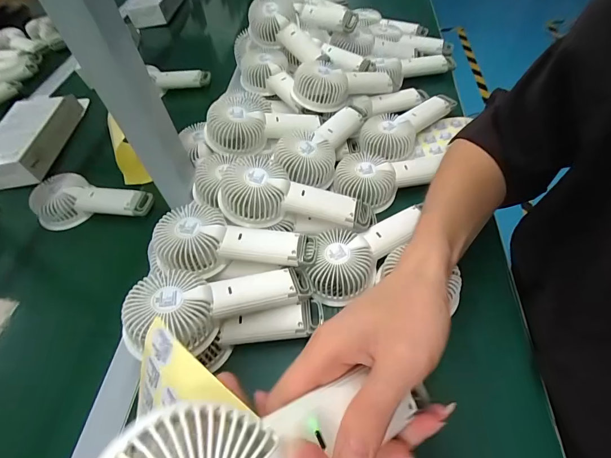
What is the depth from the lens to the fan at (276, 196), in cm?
41.4
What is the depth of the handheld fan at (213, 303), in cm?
34.2
